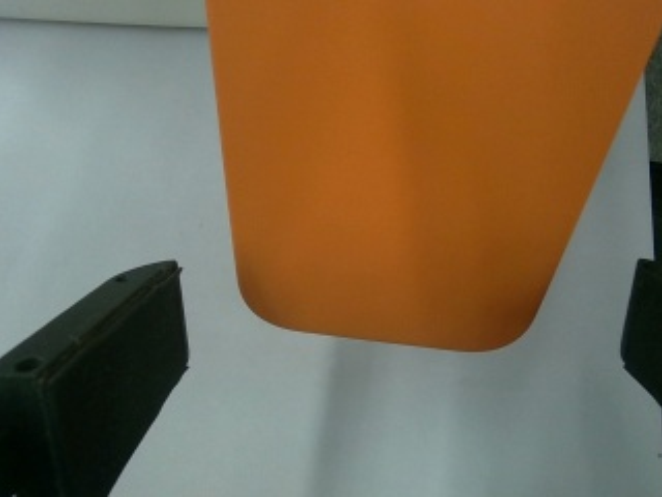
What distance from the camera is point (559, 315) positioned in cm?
17.5

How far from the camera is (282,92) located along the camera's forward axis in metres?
0.082

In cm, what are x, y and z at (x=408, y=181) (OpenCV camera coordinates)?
(1.6, -1.3, 8.9)

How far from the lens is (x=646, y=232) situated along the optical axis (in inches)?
7.10

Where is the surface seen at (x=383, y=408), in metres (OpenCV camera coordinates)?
(0.021, 0.062, 0.173)

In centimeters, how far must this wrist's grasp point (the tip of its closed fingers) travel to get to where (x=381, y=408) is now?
8.2

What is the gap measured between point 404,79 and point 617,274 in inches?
5.91

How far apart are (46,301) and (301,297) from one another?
0.155 meters

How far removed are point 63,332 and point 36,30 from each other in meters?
0.278

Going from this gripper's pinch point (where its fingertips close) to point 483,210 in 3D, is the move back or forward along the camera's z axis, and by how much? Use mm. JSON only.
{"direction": "back", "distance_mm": 23}

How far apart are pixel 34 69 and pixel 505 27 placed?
0.276 meters

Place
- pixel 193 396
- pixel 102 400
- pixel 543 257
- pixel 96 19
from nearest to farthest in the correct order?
pixel 102 400, pixel 543 257, pixel 193 396, pixel 96 19

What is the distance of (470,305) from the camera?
0.345 ft

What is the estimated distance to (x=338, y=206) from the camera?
0.094 metres

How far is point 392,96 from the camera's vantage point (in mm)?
79

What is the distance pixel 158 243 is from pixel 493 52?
17.6cm

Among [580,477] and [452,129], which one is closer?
[452,129]

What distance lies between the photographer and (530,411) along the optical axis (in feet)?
0.543

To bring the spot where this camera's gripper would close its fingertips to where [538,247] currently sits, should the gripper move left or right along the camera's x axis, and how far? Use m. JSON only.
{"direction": "right", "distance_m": 0.028}

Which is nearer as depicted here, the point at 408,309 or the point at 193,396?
the point at 408,309

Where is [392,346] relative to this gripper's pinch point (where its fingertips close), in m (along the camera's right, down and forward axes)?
(0.009, 0.032, 0.068)

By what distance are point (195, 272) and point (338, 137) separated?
0.137 metres

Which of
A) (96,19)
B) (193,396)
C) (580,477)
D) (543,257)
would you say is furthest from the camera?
(96,19)

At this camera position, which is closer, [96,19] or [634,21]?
[634,21]

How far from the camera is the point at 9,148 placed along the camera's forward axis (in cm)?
24.0

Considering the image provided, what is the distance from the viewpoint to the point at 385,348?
0.181 m

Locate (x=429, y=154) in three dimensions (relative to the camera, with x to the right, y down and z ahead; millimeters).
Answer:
(19, -18, 85)
